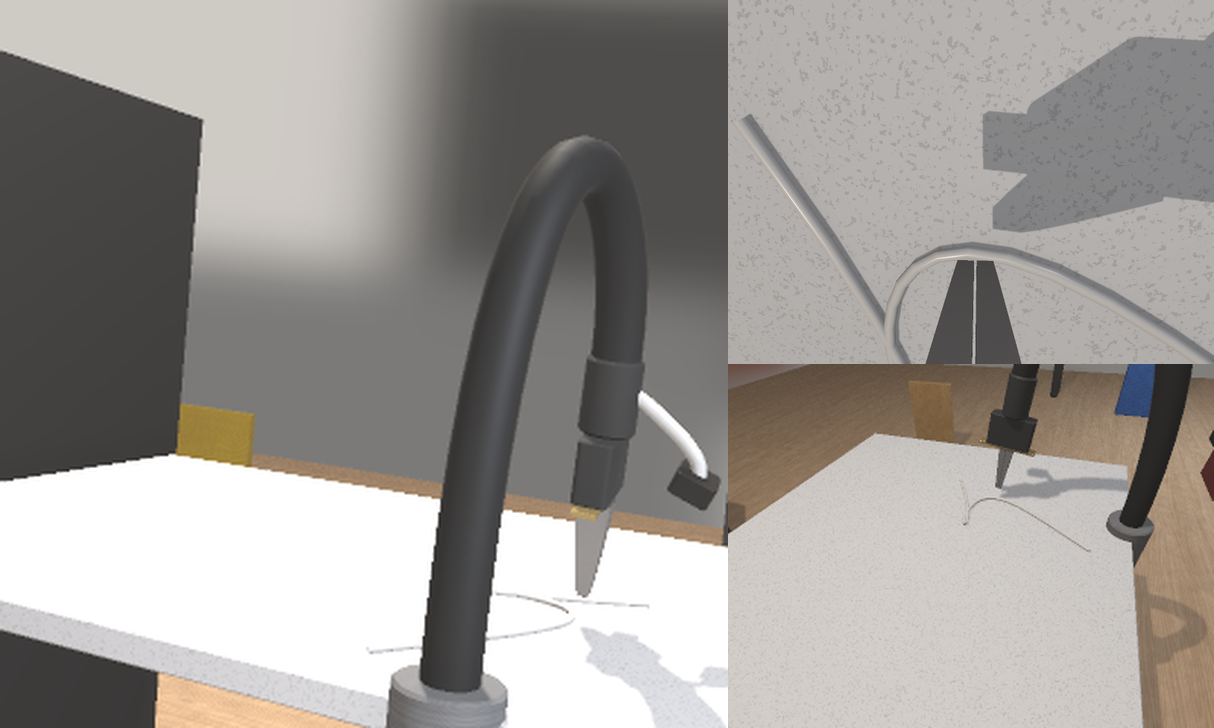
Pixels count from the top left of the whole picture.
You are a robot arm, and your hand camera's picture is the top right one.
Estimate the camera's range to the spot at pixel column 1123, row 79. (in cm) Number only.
13.2
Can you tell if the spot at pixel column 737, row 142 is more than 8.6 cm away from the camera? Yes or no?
Yes.
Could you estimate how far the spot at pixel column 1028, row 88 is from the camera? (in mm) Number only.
139
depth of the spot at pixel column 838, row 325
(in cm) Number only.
21.3
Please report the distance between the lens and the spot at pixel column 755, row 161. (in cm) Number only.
17.5
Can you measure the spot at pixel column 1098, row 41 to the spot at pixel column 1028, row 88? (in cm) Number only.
3.0
